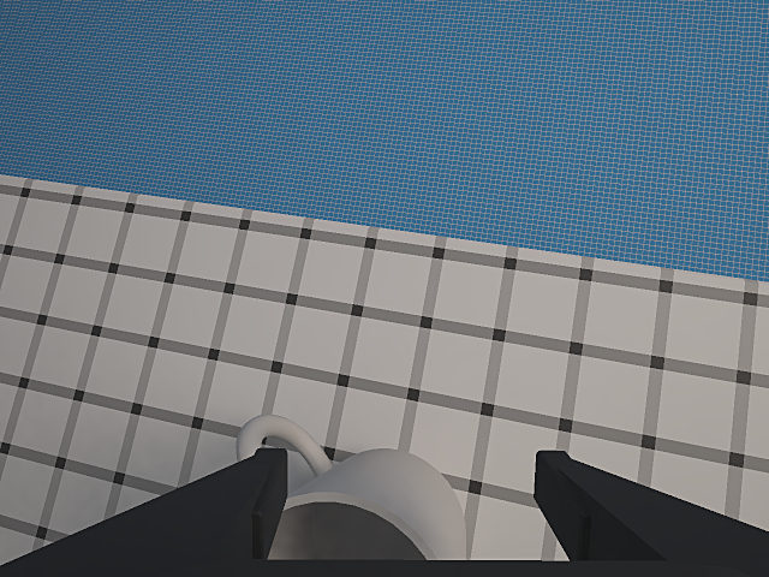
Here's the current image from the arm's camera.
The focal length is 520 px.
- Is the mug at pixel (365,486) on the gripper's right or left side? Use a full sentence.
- Horizontally, the mug at pixel (365,486) is offset from the gripper to the left.
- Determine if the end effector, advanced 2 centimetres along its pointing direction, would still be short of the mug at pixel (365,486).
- yes
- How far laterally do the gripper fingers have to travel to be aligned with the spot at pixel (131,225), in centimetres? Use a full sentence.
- Compared with the fingertips, the spot at pixel (131,225) sits off to the side by 16.6 centimetres left.
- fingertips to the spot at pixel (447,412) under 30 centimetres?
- yes
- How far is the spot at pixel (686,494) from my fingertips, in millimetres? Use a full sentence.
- The separation between the fingertips and the spot at pixel (686,494) measures 199 millimetres.
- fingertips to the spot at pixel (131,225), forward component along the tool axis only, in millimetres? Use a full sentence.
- Depth-wise, along the approach, the spot at pixel (131,225) lies in front of the fingers by 217 millimetres.
